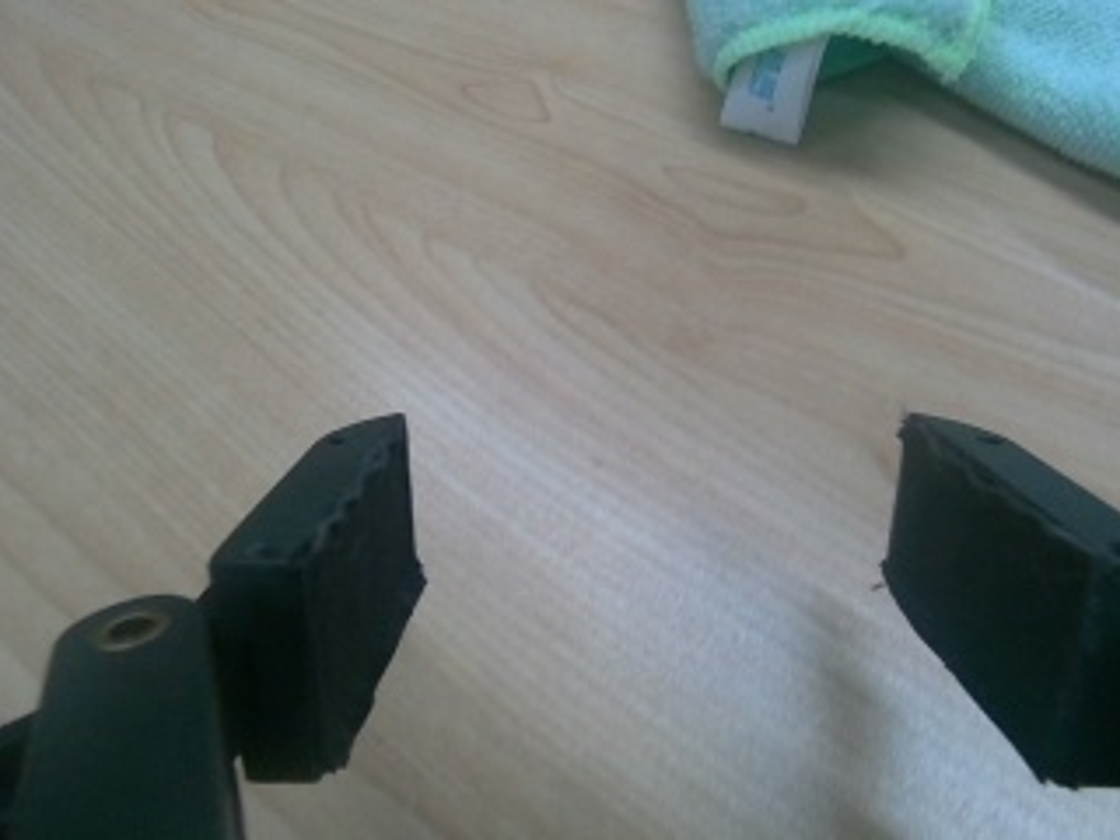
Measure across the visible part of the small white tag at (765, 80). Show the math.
Physical size ≈ 1.8 cm
Edge pixels: (736, 73), (810, 93)
Size in the image = √((810 - 736)² + (93 - 73)²) = 77 px
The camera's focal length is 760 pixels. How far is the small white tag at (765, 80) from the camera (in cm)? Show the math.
Depth = focal length · physical size / size in the image = 760 · 1.8 / 77 = 17.8 cm
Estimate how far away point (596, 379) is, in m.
0.163
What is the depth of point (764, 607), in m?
0.135
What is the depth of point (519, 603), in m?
0.141
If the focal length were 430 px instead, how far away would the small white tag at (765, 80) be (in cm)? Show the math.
Depth = focal length · physical size / size in the image = 430 · 1.8 / 77 = 10.1 cm
